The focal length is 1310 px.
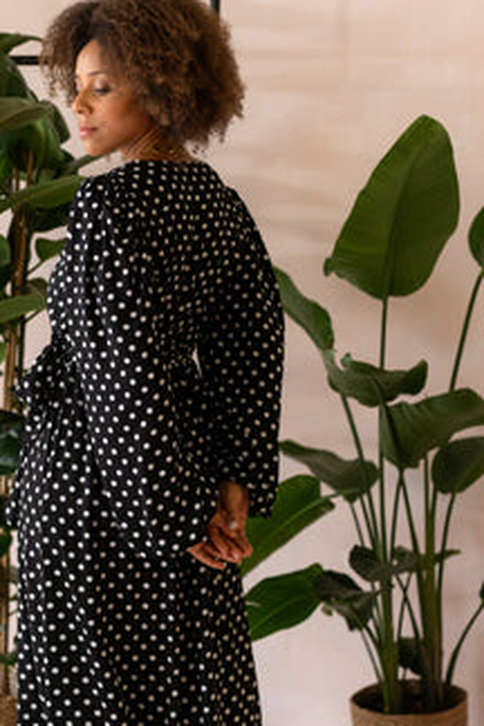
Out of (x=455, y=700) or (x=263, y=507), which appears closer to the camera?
(x=263, y=507)

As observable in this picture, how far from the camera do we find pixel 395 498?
2.79 meters

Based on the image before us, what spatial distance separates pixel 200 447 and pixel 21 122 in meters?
0.70

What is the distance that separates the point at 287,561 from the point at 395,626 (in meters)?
0.31

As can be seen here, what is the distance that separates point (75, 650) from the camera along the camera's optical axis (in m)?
1.86

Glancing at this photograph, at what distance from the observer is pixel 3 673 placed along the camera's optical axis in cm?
250

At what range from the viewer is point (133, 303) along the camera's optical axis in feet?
5.71

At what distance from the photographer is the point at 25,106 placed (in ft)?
7.30

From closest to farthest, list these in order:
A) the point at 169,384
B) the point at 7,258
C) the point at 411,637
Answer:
1. the point at 169,384
2. the point at 7,258
3. the point at 411,637

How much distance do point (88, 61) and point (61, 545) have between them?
0.69 meters

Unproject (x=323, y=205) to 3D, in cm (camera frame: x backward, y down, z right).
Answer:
(-303, -36, 19)

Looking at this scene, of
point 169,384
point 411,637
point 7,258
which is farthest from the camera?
point 411,637

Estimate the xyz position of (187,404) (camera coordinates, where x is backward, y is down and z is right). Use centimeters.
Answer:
(-191, 6, -8)

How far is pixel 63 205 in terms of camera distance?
245 centimetres

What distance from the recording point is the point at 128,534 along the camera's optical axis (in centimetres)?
180

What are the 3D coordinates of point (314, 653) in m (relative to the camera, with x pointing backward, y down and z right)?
(-3.05, 0.68, 0.17)

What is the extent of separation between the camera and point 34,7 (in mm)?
3044

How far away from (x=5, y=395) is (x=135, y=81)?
847mm

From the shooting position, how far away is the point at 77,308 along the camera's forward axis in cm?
178

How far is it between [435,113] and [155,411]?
153 centimetres

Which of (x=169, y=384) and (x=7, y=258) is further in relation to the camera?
(x=7, y=258)

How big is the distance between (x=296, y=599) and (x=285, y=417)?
55cm

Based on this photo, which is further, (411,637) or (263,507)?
(411,637)
